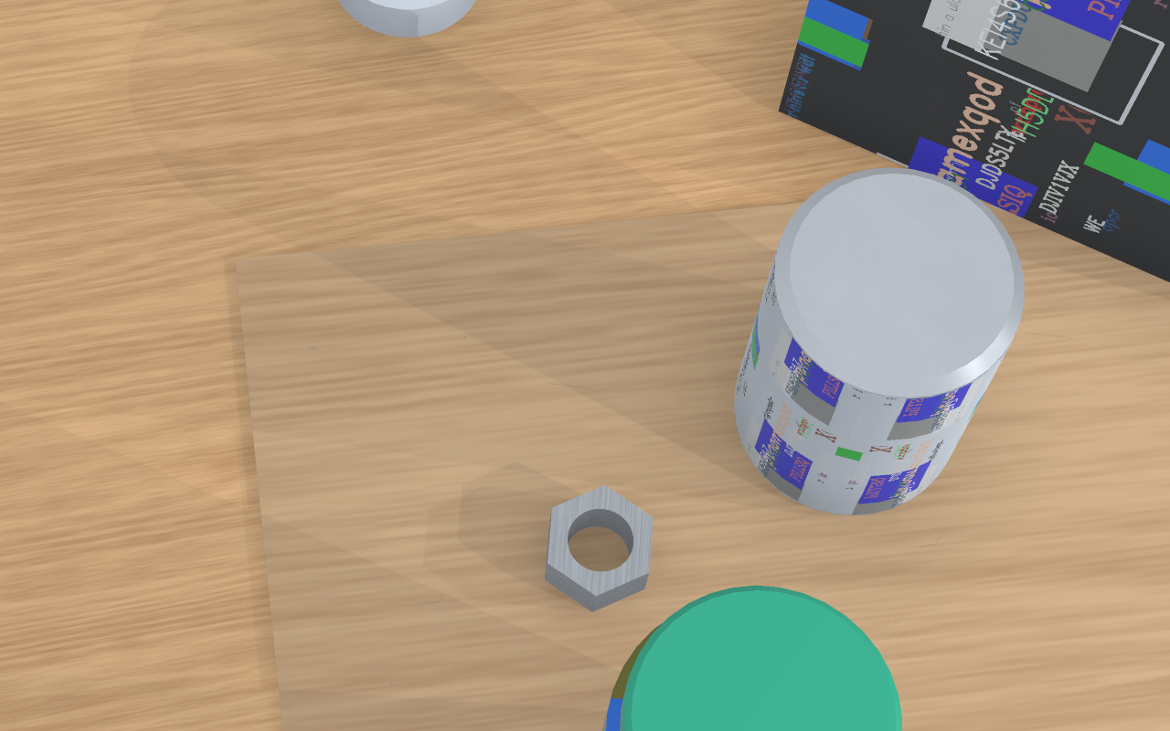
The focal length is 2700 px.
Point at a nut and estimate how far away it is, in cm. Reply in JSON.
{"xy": [612, 518], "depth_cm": 85.8}
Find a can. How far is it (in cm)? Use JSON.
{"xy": [876, 339], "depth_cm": 77.9}
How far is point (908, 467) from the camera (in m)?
0.836
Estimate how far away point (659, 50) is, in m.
0.940
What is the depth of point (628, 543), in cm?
86.2
